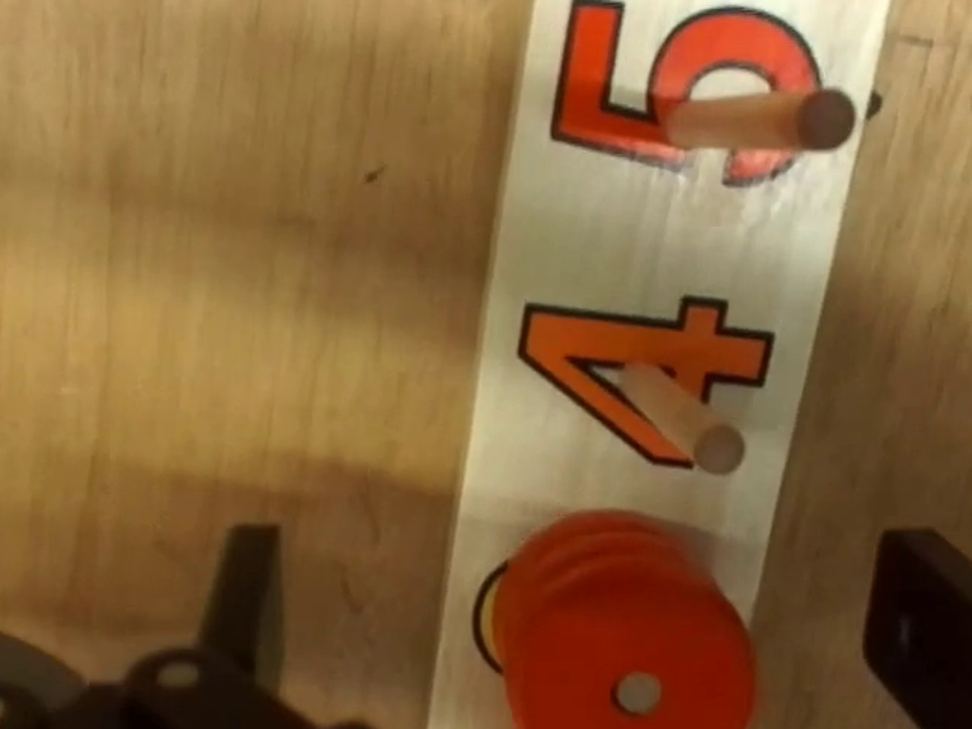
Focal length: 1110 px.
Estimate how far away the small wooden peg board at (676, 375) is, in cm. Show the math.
Real size ≈ 5.7 cm
Edge pixels: (481, 341), (801, 397)
Size in the image = sqrt((801 - 481)^2 + (397 - 341)^2) = 325 px
Depth = focal length * real size / size in the image = 1110 * 5.7 / 325 = 19.5 cm
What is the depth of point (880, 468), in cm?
19.8
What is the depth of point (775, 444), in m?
0.20
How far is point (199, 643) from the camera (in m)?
0.12
